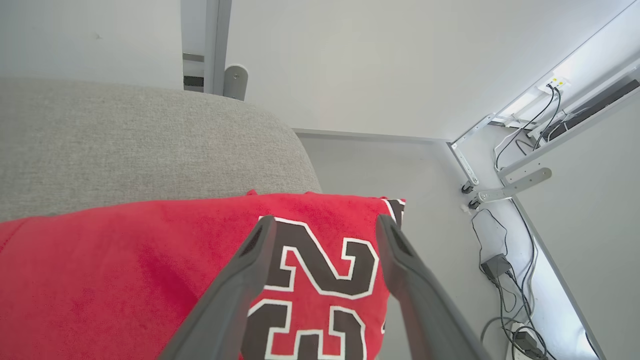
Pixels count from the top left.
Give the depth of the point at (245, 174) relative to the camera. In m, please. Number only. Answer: 0.282
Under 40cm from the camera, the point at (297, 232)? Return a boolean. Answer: True
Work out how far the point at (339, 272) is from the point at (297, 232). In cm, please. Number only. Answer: 4.5
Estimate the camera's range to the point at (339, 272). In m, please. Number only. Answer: 0.191
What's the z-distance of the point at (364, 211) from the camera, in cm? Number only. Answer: 21.5
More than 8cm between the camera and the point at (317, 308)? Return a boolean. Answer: True
